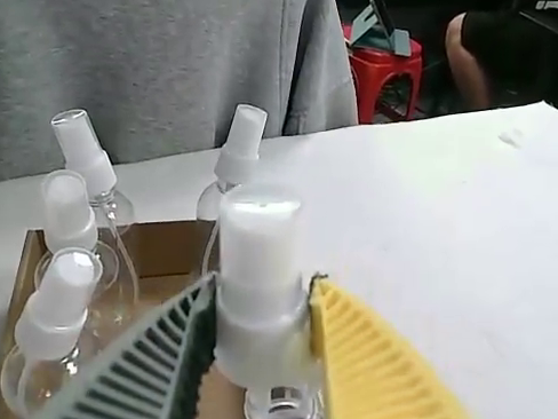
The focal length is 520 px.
Is the surface at <447, 377> farther from the camera than the surface at <194, 186>?
no
What depth would a depth sensor at the camera report for the surface at <406, 99>? Roughly is fine.
1862 mm
How far is the surface at <57, 189> from where the picture was taken? Roughly is fine.
210 mm
How far from the camera would you say the surface at <454, 124> is? Roughly is fine.
632 mm
What is the depth value of the surface at <281, 82>? Roughly is fine.
503 mm
Quick one: depth of the surface at <10, 313>? Roughly is fine.
282 mm
